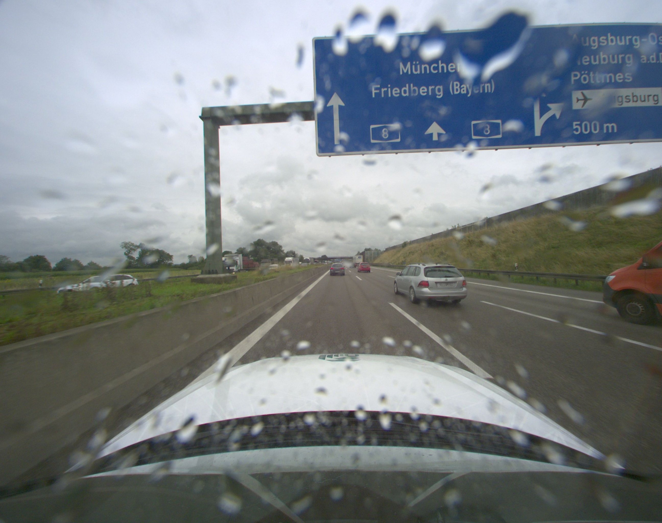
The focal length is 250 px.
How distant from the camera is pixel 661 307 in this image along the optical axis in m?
5.33

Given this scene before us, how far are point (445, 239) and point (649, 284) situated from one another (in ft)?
170

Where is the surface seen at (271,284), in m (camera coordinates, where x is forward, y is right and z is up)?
(9.19, -2.37, -0.89)

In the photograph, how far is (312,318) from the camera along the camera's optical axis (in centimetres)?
677

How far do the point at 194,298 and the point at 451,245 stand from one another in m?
47.9

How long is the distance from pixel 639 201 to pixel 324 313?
90.9 feet

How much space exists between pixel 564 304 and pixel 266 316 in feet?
32.1

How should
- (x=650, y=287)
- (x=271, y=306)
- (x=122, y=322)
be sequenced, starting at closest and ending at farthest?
1. (x=122, y=322)
2. (x=650, y=287)
3. (x=271, y=306)

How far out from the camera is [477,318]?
257 inches

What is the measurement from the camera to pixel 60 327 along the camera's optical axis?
2498 millimetres

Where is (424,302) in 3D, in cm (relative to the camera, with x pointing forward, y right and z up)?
(776, 279, -130)

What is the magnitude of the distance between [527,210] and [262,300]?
38.3m

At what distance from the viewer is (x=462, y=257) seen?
1418 inches

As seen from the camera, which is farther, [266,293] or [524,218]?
[524,218]

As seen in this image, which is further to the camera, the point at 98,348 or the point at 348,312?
the point at 348,312

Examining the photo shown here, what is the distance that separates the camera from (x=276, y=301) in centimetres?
925

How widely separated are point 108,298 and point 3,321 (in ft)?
5.27

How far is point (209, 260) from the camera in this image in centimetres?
899

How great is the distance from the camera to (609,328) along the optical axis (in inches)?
213

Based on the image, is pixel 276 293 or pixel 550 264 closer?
pixel 276 293

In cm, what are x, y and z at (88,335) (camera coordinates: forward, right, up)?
(246, -245, -74)

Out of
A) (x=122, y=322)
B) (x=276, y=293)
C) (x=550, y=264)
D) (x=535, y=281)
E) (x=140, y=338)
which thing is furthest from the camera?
(x=550, y=264)

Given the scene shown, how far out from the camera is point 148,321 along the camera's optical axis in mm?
3247
